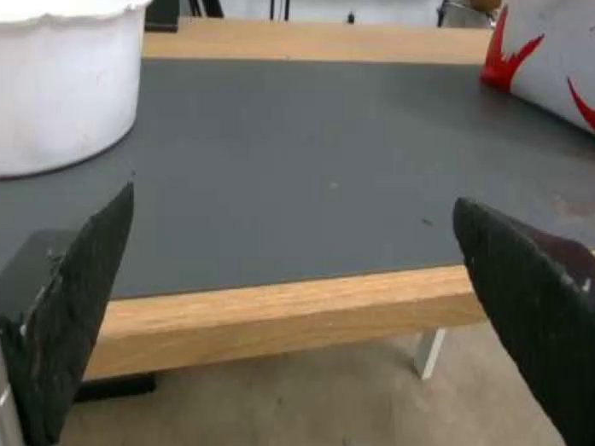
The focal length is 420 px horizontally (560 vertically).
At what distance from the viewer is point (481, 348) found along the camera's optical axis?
4.684 ft

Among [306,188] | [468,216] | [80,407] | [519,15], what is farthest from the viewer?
[80,407]

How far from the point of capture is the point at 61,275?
0.09 m

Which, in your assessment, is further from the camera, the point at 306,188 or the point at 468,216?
the point at 306,188

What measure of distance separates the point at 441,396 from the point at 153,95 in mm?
1108

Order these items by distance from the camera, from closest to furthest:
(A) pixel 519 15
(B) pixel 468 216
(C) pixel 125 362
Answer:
(B) pixel 468 216 → (C) pixel 125 362 → (A) pixel 519 15

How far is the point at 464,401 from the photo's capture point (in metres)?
1.26

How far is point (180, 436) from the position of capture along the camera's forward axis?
105.3 centimetres

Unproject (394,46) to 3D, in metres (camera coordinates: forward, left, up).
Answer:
(0.761, -0.174, 0.239)

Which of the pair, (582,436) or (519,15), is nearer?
(582,436)

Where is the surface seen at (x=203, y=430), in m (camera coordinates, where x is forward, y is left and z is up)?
(1.074, 0.247, -0.407)

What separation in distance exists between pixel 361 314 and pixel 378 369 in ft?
3.61

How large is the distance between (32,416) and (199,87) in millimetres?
445

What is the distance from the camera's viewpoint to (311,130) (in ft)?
1.43

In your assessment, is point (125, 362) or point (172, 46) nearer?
point (125, 362)

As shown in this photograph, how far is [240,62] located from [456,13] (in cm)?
189.2

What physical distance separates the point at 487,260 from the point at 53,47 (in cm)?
29.0

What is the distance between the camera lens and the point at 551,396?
0.10m

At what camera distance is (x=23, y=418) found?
0.262ft

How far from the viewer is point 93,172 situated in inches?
12.86

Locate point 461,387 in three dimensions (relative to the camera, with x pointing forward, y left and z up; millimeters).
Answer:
(1295, -487, -370)

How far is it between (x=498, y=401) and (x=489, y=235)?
1.34 m

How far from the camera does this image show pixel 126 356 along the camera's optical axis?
222mm
